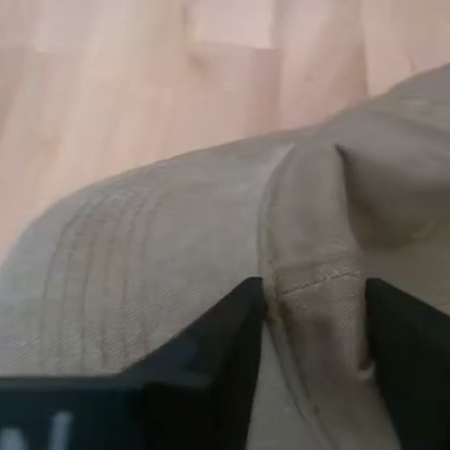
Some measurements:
Compute the up-down displacement of the raised ridge seen at column 306, row 281 from the gripper's pointing axis in the gripper's frame. (in centimeters)
up: 1.1
how far left or right do the fingers have to go to be in line with the raised ridge seen at column 306, row 281
(in centimeters)
left: 0.3
